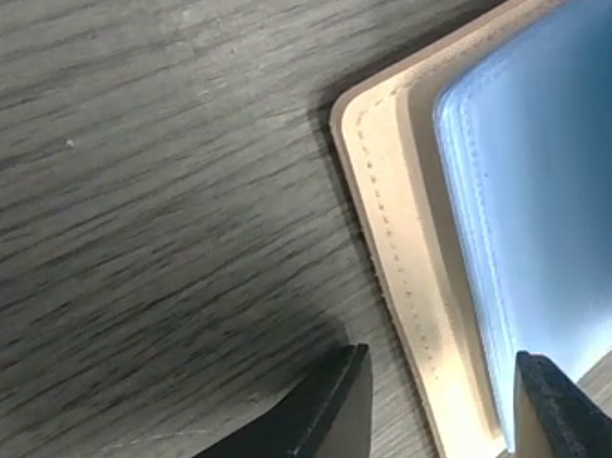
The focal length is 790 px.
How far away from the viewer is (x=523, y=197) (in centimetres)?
14.6

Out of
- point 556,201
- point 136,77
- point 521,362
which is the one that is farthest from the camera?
point 556,201

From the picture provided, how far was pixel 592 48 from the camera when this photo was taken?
0.144 m

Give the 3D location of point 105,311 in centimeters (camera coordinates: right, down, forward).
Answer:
(-2.8, 1.2, 11.9)

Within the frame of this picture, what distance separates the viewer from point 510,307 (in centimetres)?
15.6

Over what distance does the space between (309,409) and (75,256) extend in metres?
0.038

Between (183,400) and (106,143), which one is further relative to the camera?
(183,400)

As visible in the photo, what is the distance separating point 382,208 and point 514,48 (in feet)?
0.116

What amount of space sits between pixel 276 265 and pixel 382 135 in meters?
0.027

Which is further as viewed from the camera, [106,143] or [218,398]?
[218,398]

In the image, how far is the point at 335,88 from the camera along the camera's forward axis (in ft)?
0.412

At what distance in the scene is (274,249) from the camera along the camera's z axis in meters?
0.131

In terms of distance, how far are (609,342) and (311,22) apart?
11.6 centimetres

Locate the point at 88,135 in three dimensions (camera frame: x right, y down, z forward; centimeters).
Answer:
(-2.7, -1.2, 10.8)

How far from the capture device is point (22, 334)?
0.114m

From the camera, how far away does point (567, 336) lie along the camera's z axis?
17.3cm

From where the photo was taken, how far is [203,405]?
0.135 m

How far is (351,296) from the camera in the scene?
0.472ft

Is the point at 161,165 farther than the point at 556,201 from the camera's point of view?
No

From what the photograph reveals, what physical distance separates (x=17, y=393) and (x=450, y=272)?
0.076m

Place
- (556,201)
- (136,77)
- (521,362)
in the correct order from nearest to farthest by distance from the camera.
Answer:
1. (136,77)
2. (521,362)
3. (556,201)

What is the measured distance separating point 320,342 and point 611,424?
0.199ft

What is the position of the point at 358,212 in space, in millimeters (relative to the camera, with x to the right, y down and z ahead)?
(9, -3, 134)
